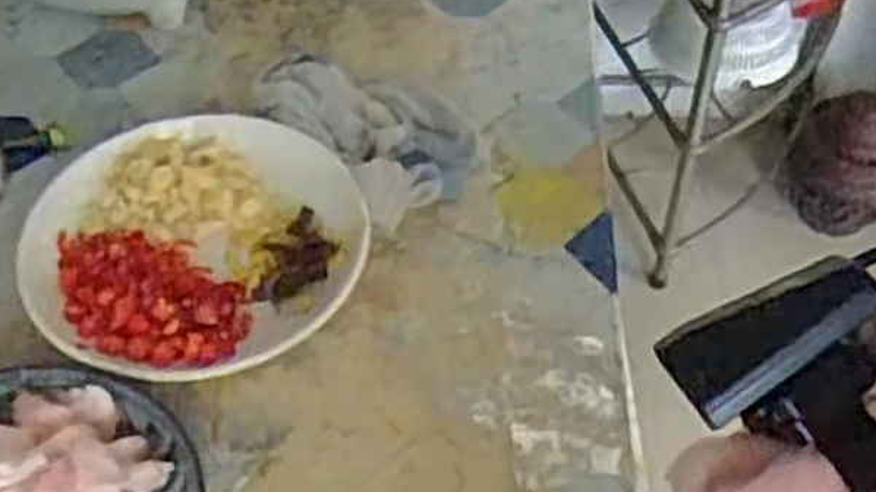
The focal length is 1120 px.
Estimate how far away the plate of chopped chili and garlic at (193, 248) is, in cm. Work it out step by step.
Edges: (17, 246), (371, 246)
True size ≈ 21.6 cm
Size in pixels = 371 - 17 = 354 px
Depth = focal length · true size / size in pixels = 1120 · 21.6 / 354 = 68.3 cm
